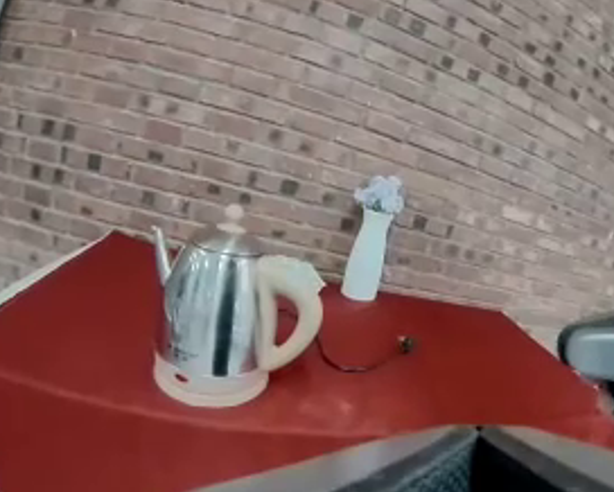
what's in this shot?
A shiny metal kettle with a cream handle and base and a white vase of pale flowers sit on a red tabletop in front of a brick wall, with parts of the gripper at the edge.
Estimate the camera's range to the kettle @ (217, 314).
around 43.6cm
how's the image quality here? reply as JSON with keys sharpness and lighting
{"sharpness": "slightly soft", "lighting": "bright enough to see clearly"}
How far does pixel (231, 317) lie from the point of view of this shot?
around 44.0cm
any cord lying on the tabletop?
Yes, a dark one.
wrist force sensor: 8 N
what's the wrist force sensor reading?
The wrist force sensor reads 8 N.
